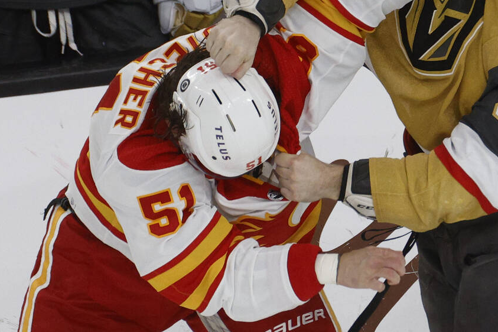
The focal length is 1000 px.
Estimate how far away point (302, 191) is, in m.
2.21
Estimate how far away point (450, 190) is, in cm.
218.9
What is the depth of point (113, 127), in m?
2.18
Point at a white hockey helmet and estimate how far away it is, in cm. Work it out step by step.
Location: (226, 120)
Opposite edges: (198, 63), (251, 168)
Span in pixels = sqrt((251 - 198)^2 + (168 - 63)^2) = 118 px
Physical span ≈ 24.6 cm
Depth = focal length * physical span / span in pixels = 1000 * 24.6 / 118 = 208.5 cm
